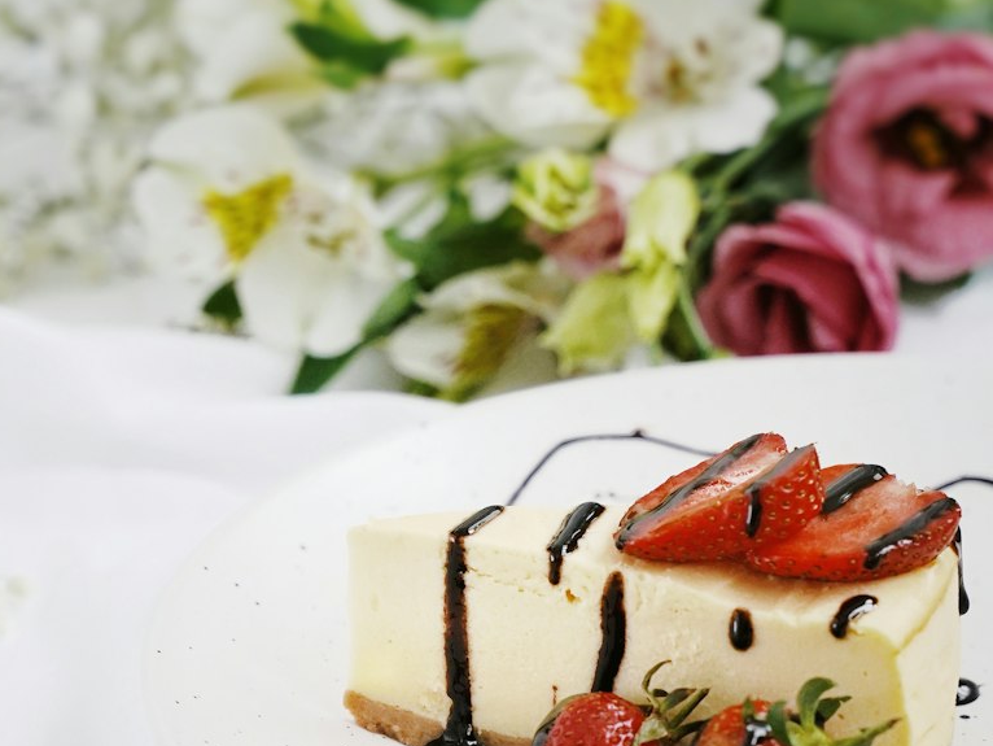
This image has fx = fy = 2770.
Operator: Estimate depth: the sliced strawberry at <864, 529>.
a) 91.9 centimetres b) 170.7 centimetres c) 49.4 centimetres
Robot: c
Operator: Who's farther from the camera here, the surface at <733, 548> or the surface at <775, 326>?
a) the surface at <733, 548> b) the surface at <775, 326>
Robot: b
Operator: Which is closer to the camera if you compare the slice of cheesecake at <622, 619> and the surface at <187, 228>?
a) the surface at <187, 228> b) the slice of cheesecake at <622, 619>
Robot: b
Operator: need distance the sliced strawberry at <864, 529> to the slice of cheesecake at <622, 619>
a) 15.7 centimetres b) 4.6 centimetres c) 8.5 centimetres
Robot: b
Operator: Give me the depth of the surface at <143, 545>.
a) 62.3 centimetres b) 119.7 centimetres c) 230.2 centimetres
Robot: a
